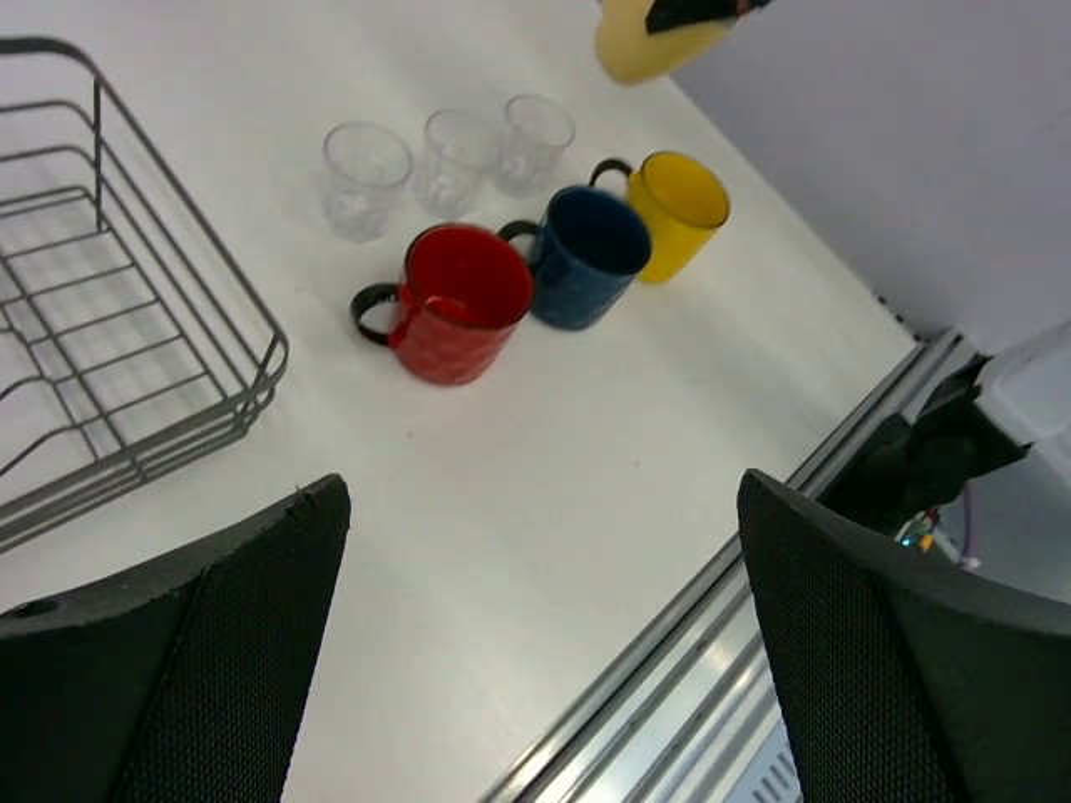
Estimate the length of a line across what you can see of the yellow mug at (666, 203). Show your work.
Physical size: about 9.3 cm
Opposite edges: (644, 160), (693, 255)
Apparent size = sqrt((693 - 644)^2 + (255 - 160)^2) = 107 px
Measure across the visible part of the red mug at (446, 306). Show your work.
Physical size: about 11.2 cm
Opposite edges: (397, 356), (509, 244)
Apparent size = sqrt((509 - 397)^2 + (356 - 244)^2) = 158 px
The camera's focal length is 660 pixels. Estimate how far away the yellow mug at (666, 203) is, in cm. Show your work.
Depth = focal length * physical size / apparent size = 660 * 9.3 / 107 = 57.4 cm
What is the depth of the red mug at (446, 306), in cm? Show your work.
Depth = focal length * physical size / apparent size = 660 * 11.2 / 158 = 46.8 cm
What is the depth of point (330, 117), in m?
0.565
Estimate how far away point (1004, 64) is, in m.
0.624
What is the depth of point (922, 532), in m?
0.586
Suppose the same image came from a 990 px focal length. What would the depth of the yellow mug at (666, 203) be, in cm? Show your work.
Depth = focal length * physical size / apparent size = 990 * 9.3 / 107 = 86.0 cm
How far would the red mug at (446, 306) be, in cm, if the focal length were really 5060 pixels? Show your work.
Depth = focal length * physical size / apparent size = 5060 * 11.2 / 158 = 358.7 cm
